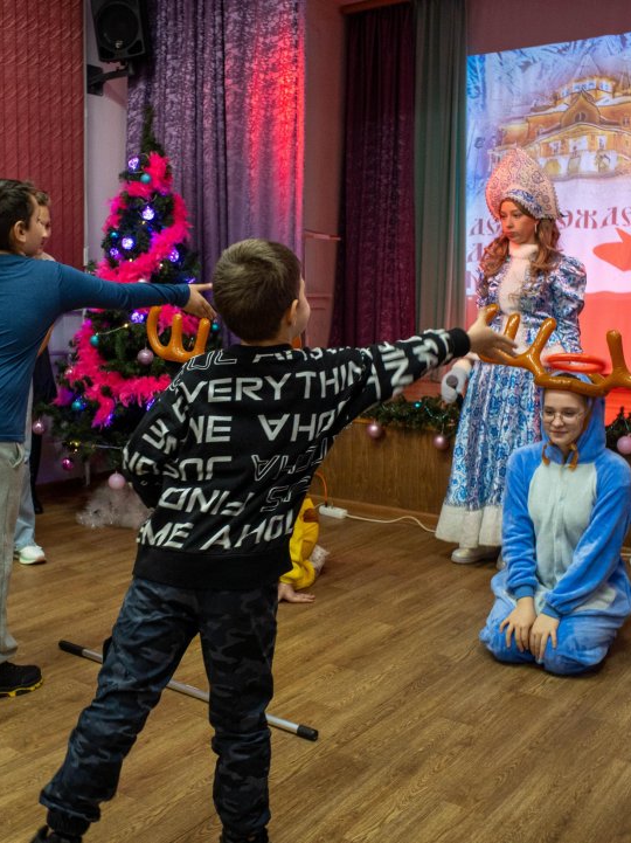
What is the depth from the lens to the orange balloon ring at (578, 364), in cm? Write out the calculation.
Edges: (542, 358), (606, 368)
Real size parallel to the image plane ~ 20.7 cm
Apparent size = sqrt((606 - 542)**2 + (368 - 358)**2) = 65 px
Focal length ~ 1000 px
Distance = focal length * real size / apparent size = 1000 * 20.7 / 65 = 318.5 cm
